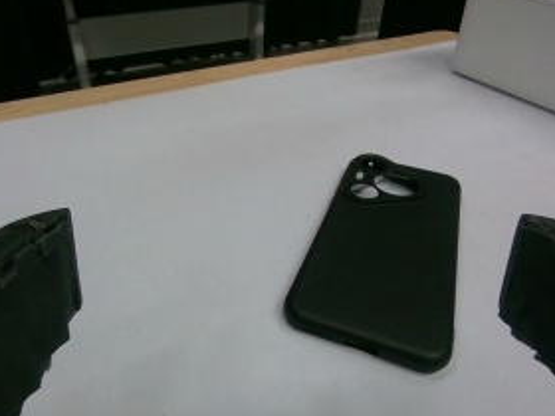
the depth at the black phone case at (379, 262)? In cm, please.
23.2
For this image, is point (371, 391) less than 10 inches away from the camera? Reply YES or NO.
YES
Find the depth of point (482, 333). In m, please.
0.212
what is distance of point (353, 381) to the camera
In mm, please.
186
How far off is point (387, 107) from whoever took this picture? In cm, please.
42.1
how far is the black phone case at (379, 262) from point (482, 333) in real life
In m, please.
0.058
